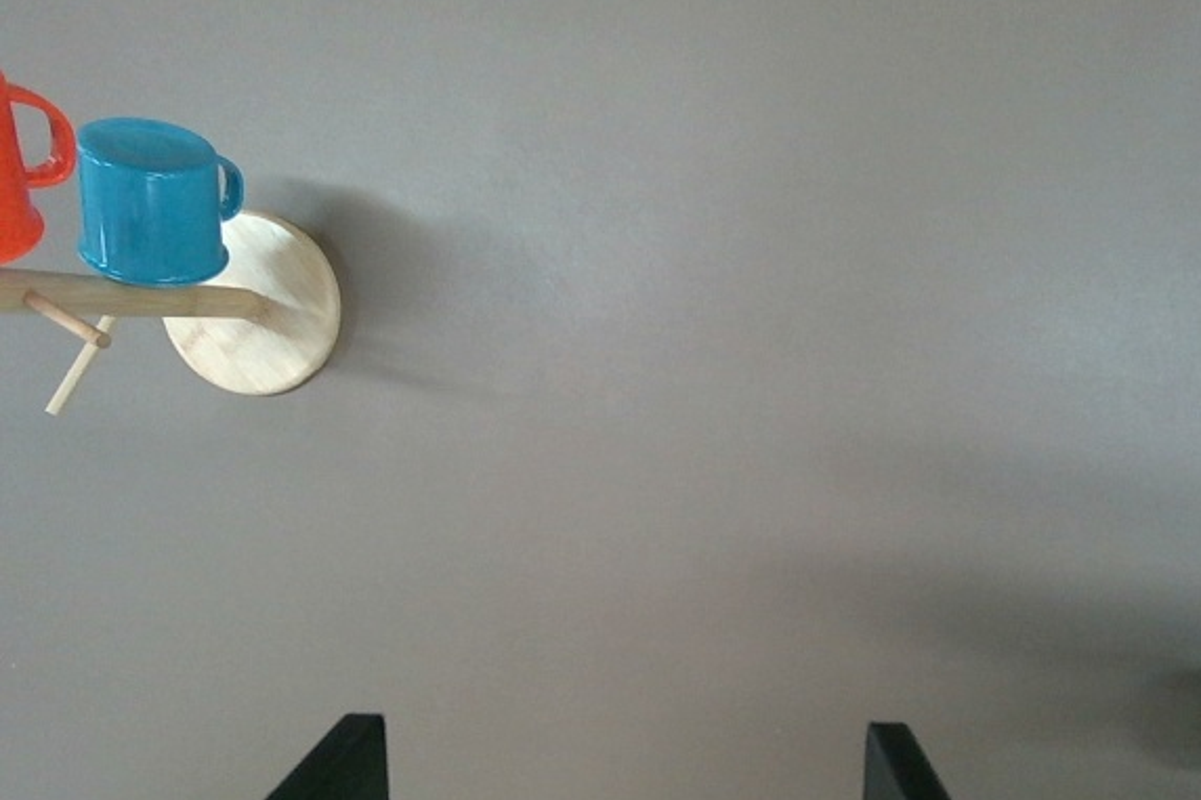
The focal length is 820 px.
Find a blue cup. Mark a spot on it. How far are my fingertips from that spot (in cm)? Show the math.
Where the fingertips would meet: pixel (627, 768), depth ≈ 16.4 cm
Blue cup: pixel (156, 204), depth ≈ 43.6 cm
Ahead = object depth - fingertip depth = 43.6 - 16.4 = 27.2 cm
Right of the fingertips ≈ -27.2 cm
Down from the fingertips ≈ -20.0 cm
Total distance = √(ahead² + right² + down²) = √(27.2² + (-27.2)² + (-20.0)²) = 43.4 cm
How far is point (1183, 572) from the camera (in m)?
0.59
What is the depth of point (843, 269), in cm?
56.8
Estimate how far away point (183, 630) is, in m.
0.64
